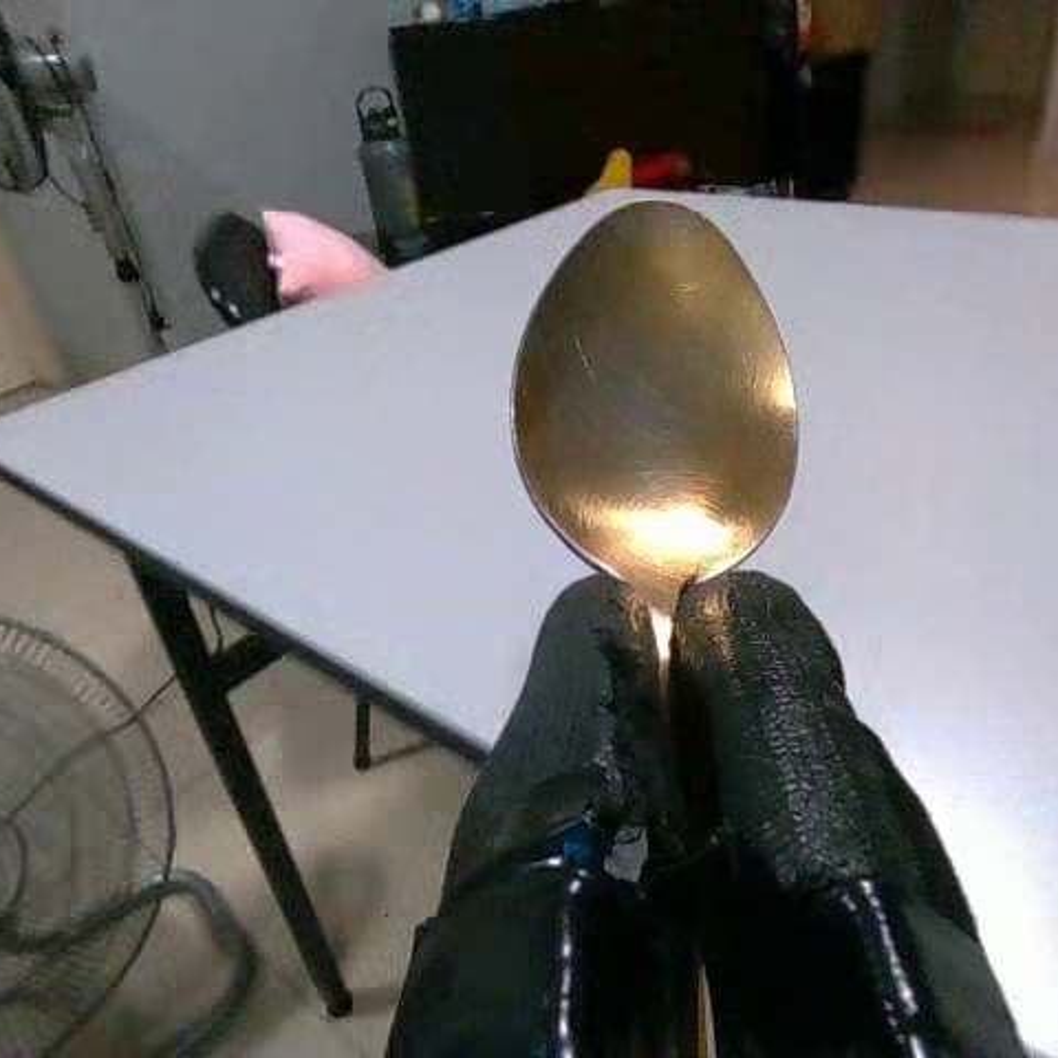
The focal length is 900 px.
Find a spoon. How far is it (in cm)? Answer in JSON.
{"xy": [655, 397], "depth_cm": 12.3}
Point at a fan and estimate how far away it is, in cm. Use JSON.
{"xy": [16, 805], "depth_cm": 76.3}
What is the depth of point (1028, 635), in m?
0.298
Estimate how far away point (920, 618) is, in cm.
31.2
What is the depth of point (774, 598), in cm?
9.2
